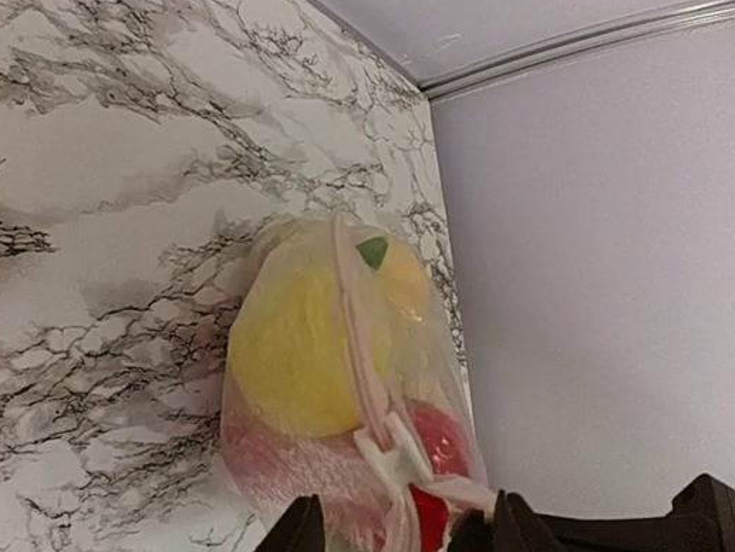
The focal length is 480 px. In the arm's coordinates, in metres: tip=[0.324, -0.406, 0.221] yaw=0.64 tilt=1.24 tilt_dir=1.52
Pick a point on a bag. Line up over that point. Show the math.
Bag: at (343, 403)
Spot straight below the gripper: (47, 454)
Offset right in the picture ≈ 0.054 m
Offset up in the picture ≈ 0.034 m
Picture right, in the arm's axes = (cos(yaw), sin(yaw)) = (cos(0.64), sin(0.64)) = (0.802, 0.597)
Picture up, in the arm's axes = (-sin(yaw), cos(yaw)) = (-0.597, 0.802)
Move = offset right * picture right + offset up * picture up = 0.054 * (0.802, 0.597) + 0.034 * (-0.597, 0.802) = (0.023, 0.060) m
Target = tip + move = (0.324, -0.406) + (0.023, 0.060) = (0.347, -0.346) m
Length of the move = sqrt(0.023^2 + 0.060^2) = 0.064 m
Lined up already (within 0.02 m)? 0.064 >= 0.02, so no
